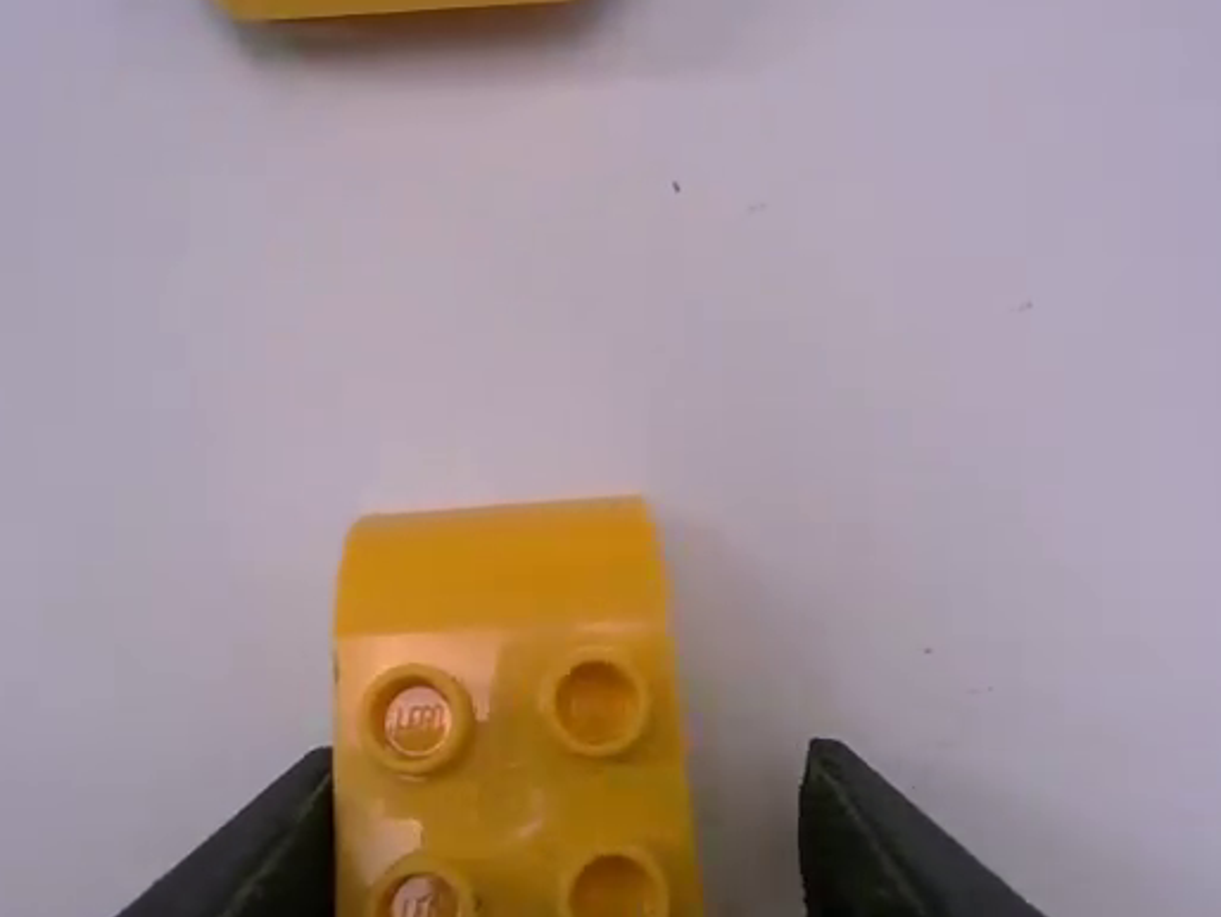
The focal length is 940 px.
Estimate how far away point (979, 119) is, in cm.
12.8
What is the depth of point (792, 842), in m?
0.100
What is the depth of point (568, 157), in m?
0.125
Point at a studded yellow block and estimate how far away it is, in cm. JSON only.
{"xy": [509, 754], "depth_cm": 7.9}
